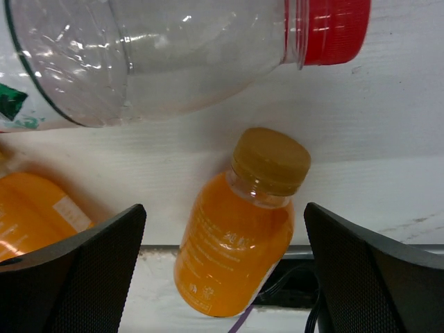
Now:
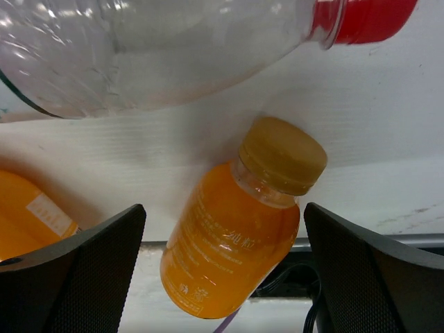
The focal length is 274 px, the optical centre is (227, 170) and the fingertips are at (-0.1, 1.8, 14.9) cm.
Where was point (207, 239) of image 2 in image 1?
[208, 240]
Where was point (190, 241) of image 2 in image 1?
[194, 243]
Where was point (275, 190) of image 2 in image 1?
[265, 193]
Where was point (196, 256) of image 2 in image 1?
[200, 256]
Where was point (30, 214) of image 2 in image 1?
[56, 213]
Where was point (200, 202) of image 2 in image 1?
[201, 207]
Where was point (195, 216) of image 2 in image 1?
[197, 220]
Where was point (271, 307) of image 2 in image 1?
[279, 317]
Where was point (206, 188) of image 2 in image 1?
[205, 194]
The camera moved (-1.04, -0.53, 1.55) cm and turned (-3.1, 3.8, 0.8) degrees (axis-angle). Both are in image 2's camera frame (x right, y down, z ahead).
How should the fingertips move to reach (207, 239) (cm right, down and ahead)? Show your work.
Match in image 1: (208, 240)
Lens distortion: small
With the camera's turn undone = (208, 240) rotated by (3.1, -3.8, -0.8) degrees = (191, 225)
Shift in x = 191 - 207 = -16 px
Pixels from centre = 191 - 227 = -36 px
Depth = (focal length * move right - pixels from centre * move ahead) / shift = (274 * (-1.04) - (-36) * 1.55) / (-16) = (-284.96 - (-55.8)) / (-16) = -229.16 / (-16) = 14.3 cm
Right of the camera = (x - centre x) * depth / focal length = (207 - 227) * 14.3 / 274 = -1.0 cm
Down from the camera = (y - centre y) * depth / focal length = (239 - 170) * 14.3 / 274 = 3.6 cm
Offset = (right, down, depth) - fingertips = (-1.0, 3.6, 14.3) - (-0.1, 1.8, 14.9) = (-0.9, 1.8, -0.6) cm
Would closing now pinch that exact spot? yes
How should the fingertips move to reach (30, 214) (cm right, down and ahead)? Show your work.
Match in image 1: (56, 213)
Lens distortion: small
With the camera's turn undone = (56, 213) rotated by (3.1, -3.8, -0.8) degrees = (32, 202)
Shift in y = 202 - 214 = -12 px
Pixels from centre = 202 - 170 = 32 px
Depth = (focal length * move down - pixels from centre * move ahead) / shift = (274 * (-0.53) - 32 * 1.55) / (-12) = (-145.22 - 49.6) / (-12) = -194.82 / (-12) = 16.2 cm
Right of the camera ~ -11.8 cm
Down from the camera ~ 2.6 cm
Offset = (right, down, depth) - fingertips = (-11.8, 2.6, 16.2) - (-0.1, 1.8, 14.9) = (-11.7, 0.8, 1.3) cm
Would closing now pinch that exact spot? no
